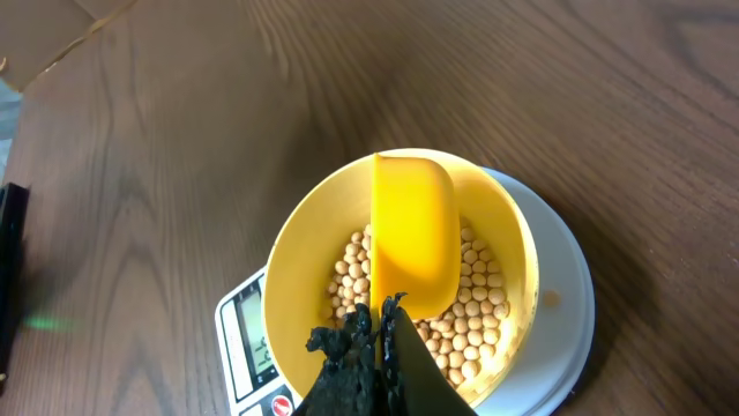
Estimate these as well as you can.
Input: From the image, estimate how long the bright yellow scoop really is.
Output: ~58 mm
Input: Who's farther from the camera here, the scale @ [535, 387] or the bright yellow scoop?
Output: the scale
